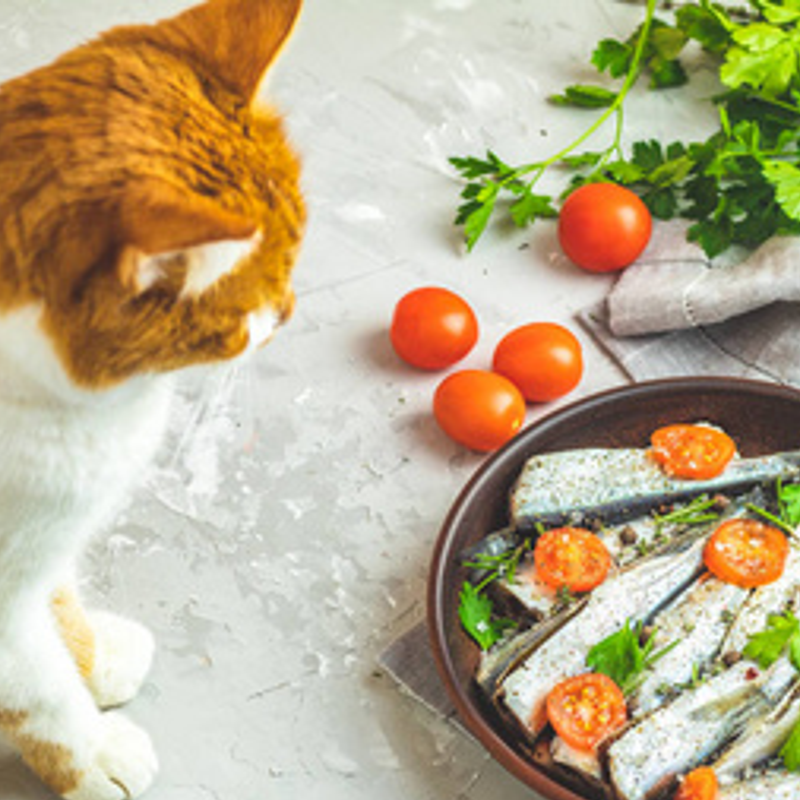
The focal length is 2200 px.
(1) gripper aperture needed for the whole cherry tomato seen at (605, 226)?
(A) 0.04 m
(B) 0.08 m
Solution: A
(2) For this image, determine the depth of the folded cloth seen at (769, 327).
(A) 0.95 m
(B) 0.21 m
(C) 0.45 m
(D) 0.10 m
Solution: A
(3) what is distance between the brown clay plate seen at (757, 431) and the folded cloth seen at (769, 327)
(A) 0.08 m
(B) 0.04 m
Solution: A
